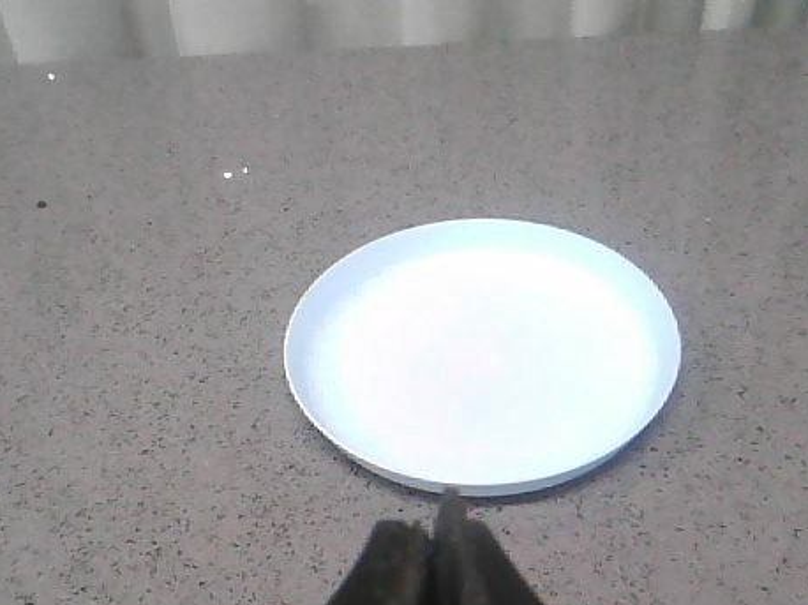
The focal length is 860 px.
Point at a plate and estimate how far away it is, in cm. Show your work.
Position in the image: (475, 357)
Endpoints: (284, 357), (680, 357)
Size in the image = 680 - 284 = 396 px
Actual size ≈ 18.1 cm
Depth = focal length * actual size / size in the image = 860 * 18.1 / 396 = 39.3 cm
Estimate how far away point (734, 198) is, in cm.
51.3
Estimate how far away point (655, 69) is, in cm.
63.8
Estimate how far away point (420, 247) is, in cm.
46.9
